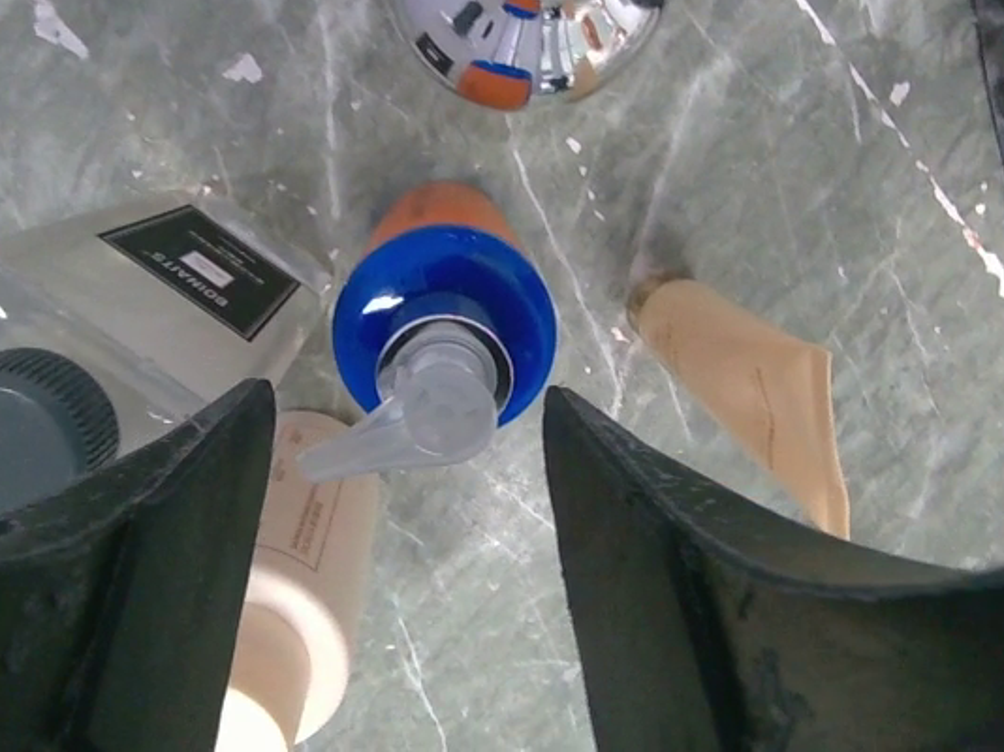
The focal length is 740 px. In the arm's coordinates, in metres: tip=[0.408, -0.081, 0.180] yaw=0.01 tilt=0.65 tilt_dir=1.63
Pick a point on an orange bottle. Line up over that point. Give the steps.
Orange bottle: at (444, 322)
Spot straight below the gripper: (419, 398)
Offset right in the picture ≈ 0.004 m
Offset up in the picture ≈ 0.014 m
Picture right, in the arm's axes = (cos(yaw), sin(yaw)) = (cos(0.01), sin(0.01)) = (1.000, 0.010)
Picture up, in the arm's axes = (-sin(yaw), cos(yaw)) = (-0.010, 1.000)
Move = offset right · picture right + offset up · picture up = 0.004 · (1.000, 0.010) + 0.014 · (-0.010, 1.000) = (0.004, 0.014) m
Target = tip + move = (0.408, -0.081) + (0.004, 0.014) = (0.412, -0.067) m
Length of the move = √(0.004² + 0.014²) = 0.015 m
Lined up before the move (within 0.02 m)? 0.015 < 0.02, so yes
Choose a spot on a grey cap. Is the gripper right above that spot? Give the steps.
Grey cap: at (15, 431)
Spot straight below the gripper: (419, 398)
Offset right in the picture ≈ -0.077 m
Offset up in the picture ≈ -0.002 m
Picture right, in the arm's axes = (cos(yaw), sin(yaw)) = (cos(0.01), sin(0.01)) = (1.000, 0.010)
Picture up, in the arm's axes = (-sin(yaw), cos(yaw)) = (-0.010, 1.000)
Move = offset right · picture right + offset up · picture up = -0.077 · (1.000, 0.010) + (-0.002) · (-0.010, 1.000) = (-0.077, -0.003) m
Target = tip + move = (0.408, -0.081) + (-0.077, -0.003) = (0.331, -0.084) m
Length of the move = √((-0.077)² + (-0.003)²) = 0.077 m
Lined up (within 0.02 m)? 0.077 ≥ 0.02, so no
